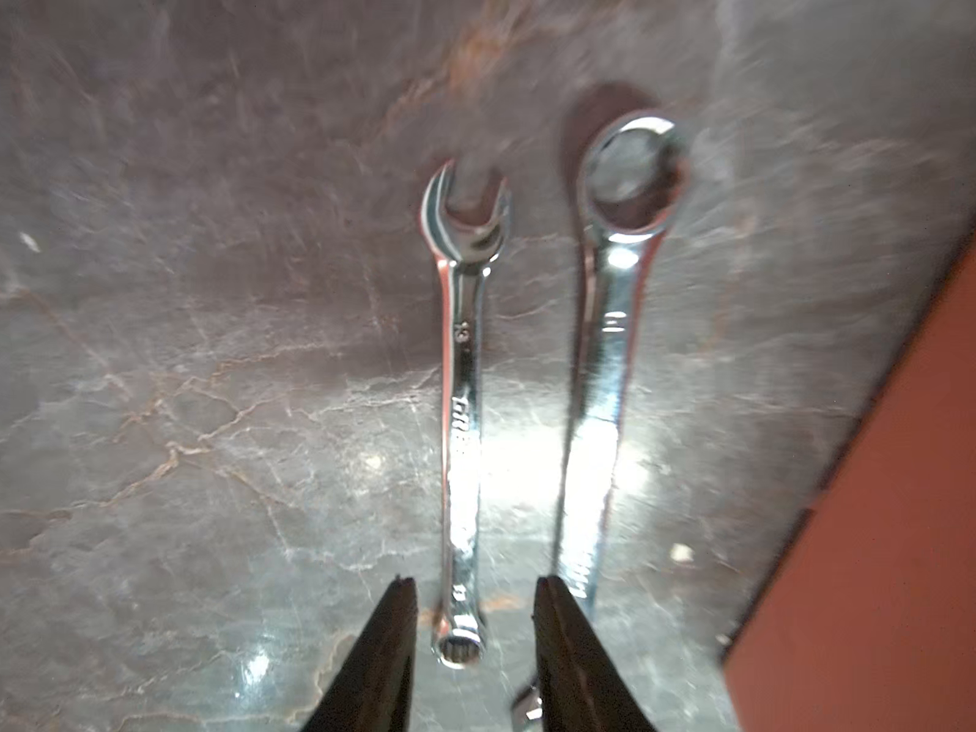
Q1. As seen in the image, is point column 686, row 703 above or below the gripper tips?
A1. below

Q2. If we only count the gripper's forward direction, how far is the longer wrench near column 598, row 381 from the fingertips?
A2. ~5.1 centimetres

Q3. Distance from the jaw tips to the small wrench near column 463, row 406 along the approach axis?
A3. ~5.2 centimetres

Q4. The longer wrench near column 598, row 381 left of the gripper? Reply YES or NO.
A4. NO

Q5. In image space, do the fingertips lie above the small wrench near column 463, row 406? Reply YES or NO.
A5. NO

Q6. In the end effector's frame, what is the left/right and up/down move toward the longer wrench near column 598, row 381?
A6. right: 3.8 centimetres, then up: 2.5 centimetres

